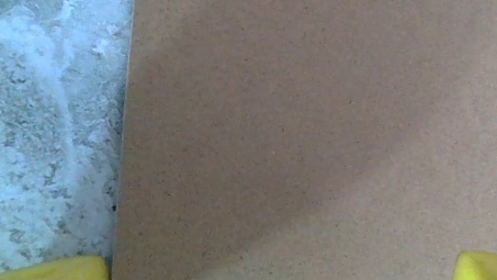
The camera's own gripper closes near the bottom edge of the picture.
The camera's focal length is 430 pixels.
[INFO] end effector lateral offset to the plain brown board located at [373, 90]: 25 millimetres to the right
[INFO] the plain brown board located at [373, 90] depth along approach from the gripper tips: 39 millimetres
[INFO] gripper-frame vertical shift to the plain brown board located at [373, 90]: 27 millimetres up
